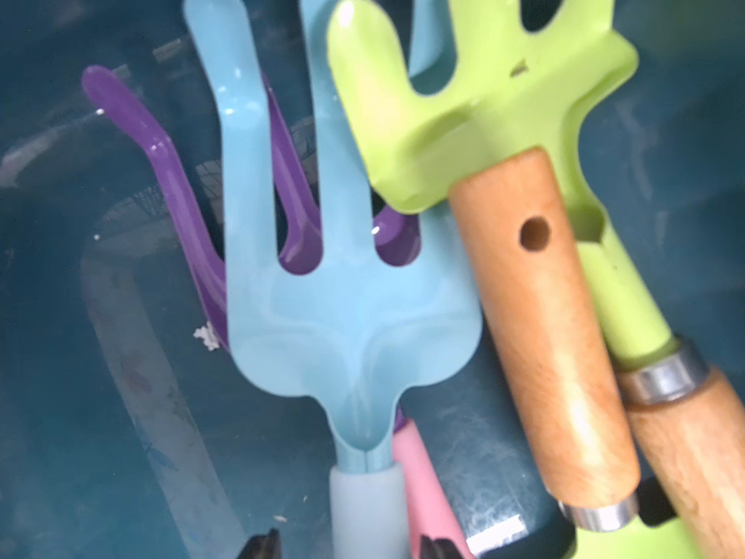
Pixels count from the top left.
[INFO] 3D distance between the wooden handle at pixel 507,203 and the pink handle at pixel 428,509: 7 centimetres
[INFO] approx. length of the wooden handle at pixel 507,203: 8 centimetres
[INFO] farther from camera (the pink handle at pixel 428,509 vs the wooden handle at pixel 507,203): the pink handle
